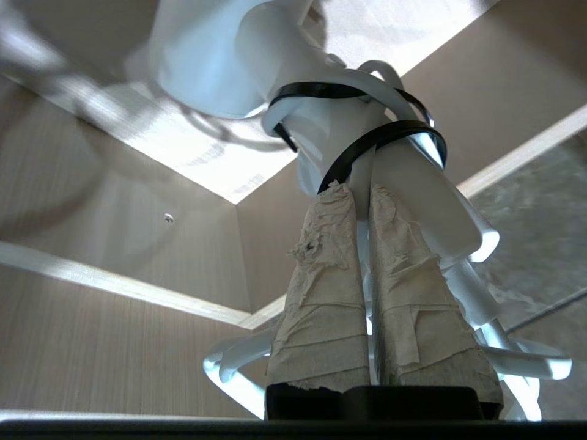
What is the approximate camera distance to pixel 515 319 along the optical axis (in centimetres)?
30.3

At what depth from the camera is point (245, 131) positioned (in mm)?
328

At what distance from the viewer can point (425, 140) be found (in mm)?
130

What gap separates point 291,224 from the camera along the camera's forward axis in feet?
1.100

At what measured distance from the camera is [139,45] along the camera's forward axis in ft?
0.851

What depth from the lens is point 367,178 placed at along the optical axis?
11.5 cm

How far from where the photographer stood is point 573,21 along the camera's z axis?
8.93 inches
